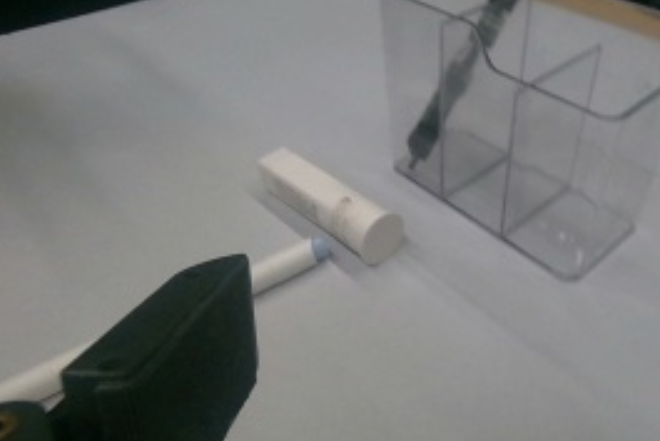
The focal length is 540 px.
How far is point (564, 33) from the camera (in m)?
0.247
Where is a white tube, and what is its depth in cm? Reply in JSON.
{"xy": [362, 225], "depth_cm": 24.3}
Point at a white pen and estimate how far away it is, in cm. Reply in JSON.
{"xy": [36, 384], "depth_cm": 20.3}
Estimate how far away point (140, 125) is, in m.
0.349
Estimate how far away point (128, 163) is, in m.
0.320
